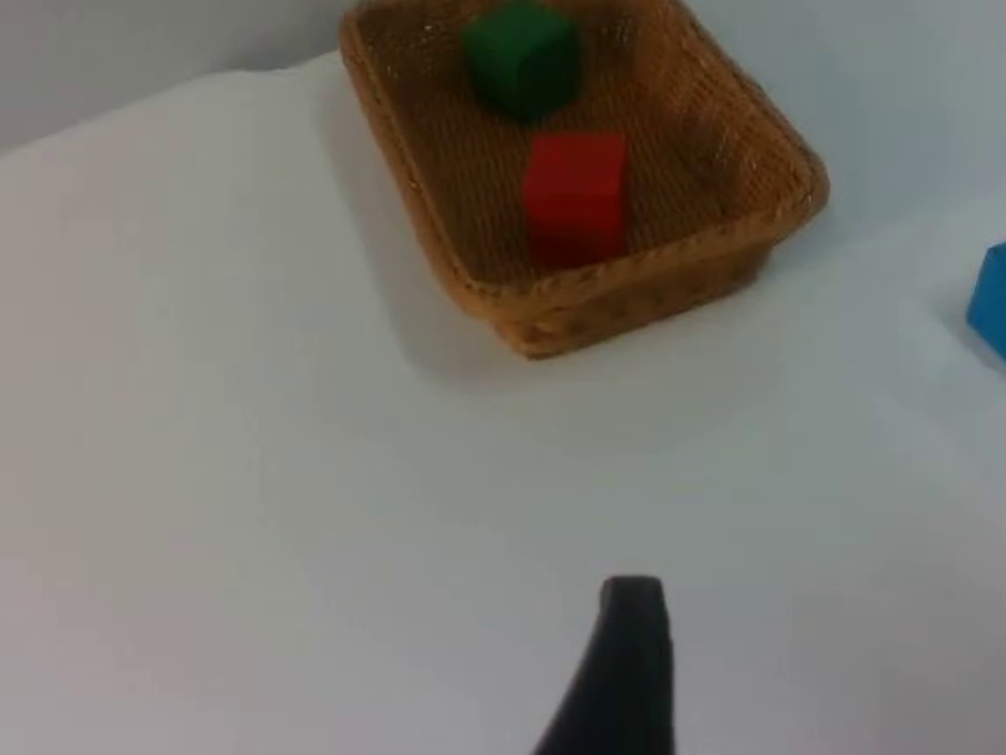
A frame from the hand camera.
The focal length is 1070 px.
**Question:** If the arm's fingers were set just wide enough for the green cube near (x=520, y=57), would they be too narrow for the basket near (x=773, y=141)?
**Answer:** Yes.

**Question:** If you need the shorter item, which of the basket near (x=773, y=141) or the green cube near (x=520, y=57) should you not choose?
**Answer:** The basket.

